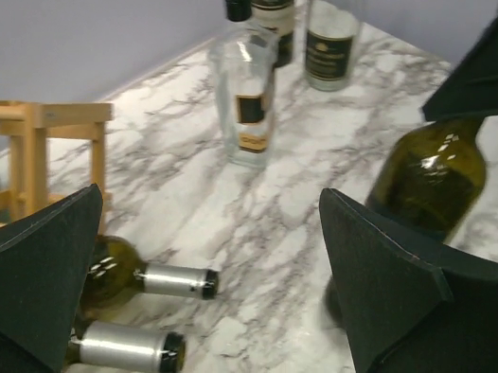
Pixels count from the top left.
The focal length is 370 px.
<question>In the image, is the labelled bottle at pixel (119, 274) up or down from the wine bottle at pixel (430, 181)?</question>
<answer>down</answer>
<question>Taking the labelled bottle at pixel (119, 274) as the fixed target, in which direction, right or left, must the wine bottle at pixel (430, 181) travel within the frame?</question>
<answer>left</answer>
